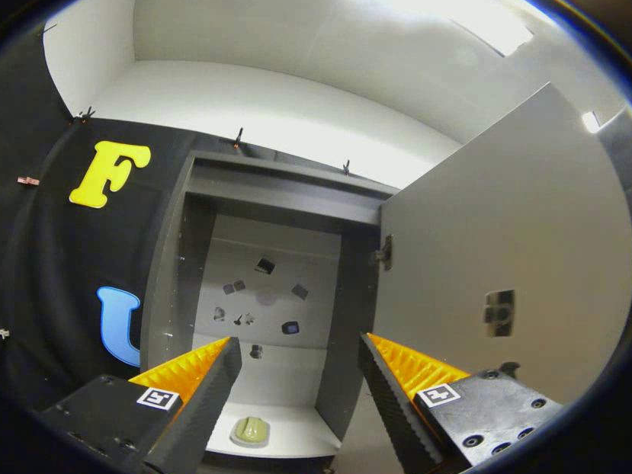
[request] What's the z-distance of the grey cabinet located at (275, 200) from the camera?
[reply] around 0.385 metres
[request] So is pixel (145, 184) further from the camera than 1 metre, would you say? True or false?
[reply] false
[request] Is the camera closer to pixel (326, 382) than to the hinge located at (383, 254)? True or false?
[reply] false
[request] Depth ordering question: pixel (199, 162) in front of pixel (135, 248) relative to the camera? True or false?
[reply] true
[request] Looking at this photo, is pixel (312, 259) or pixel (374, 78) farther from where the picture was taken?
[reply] pixel (374, 78)
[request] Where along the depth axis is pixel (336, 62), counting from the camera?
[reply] around 1.141 metres
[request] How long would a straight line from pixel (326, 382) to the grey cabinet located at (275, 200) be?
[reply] around 0.499 metres
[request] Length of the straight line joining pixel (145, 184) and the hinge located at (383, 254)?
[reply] around 0.707 metres
